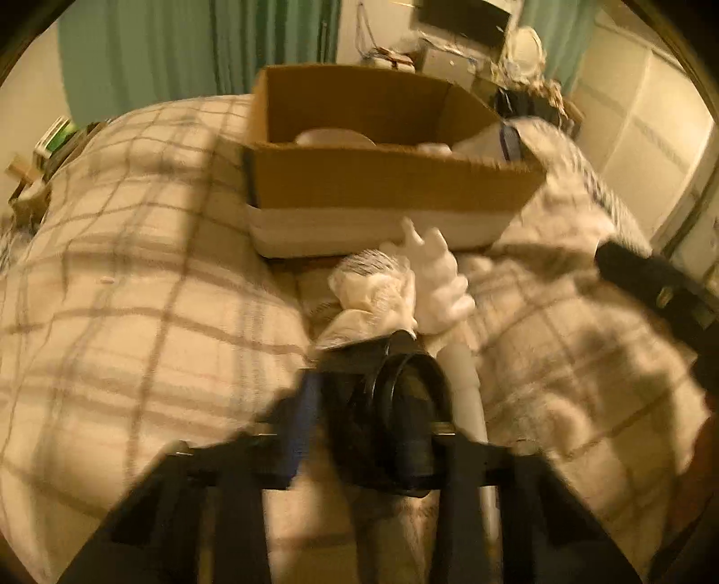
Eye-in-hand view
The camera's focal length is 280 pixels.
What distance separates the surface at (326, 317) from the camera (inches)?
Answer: The depth is 7.4 in.
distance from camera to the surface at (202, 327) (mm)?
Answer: Approximately 129 mm.
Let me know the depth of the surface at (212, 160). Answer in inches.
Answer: 8.5 in, roughly.
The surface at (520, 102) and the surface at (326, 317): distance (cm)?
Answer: I get 152.0 cm.
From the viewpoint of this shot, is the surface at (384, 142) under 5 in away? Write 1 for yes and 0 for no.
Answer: 0
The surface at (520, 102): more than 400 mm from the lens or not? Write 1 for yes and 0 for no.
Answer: 1
